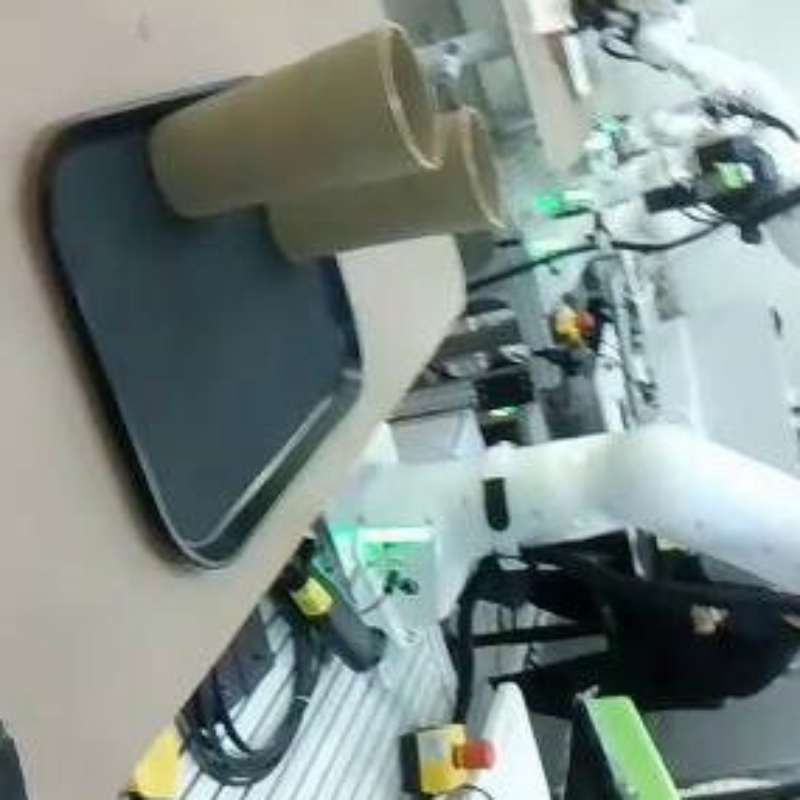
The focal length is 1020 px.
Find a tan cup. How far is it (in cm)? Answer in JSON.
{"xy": [343, 119], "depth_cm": 53.1}
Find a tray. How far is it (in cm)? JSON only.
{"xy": [217, 343], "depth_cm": 63.1}
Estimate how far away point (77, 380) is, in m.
0.500
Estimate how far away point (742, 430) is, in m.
2.419
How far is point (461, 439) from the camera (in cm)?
246.9
